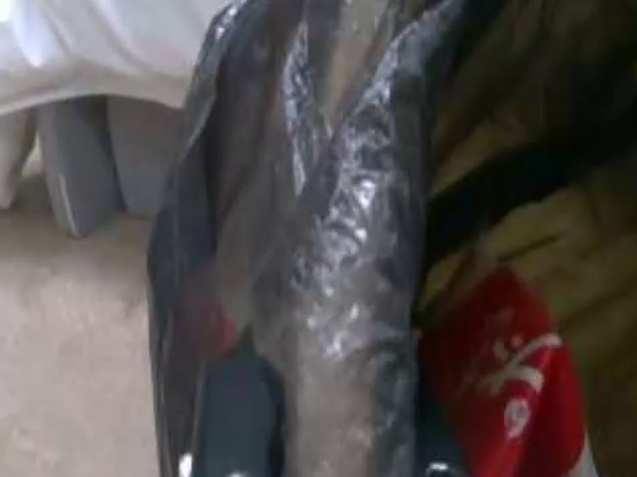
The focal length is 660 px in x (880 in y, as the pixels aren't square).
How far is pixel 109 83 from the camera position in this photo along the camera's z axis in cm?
83.9

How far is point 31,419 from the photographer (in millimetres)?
735

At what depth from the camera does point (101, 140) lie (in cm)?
96.5

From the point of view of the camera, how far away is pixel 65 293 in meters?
0.904

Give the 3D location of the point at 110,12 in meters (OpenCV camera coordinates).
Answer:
(-0.241, -0.196, 0.762)

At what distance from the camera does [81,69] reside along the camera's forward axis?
82.4 centimetres

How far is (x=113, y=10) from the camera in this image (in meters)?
0.760

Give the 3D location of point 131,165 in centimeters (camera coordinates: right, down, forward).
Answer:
(-28.4, -8.2, 98.6)

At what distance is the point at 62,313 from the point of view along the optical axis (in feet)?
2.856

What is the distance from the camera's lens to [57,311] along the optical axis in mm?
875

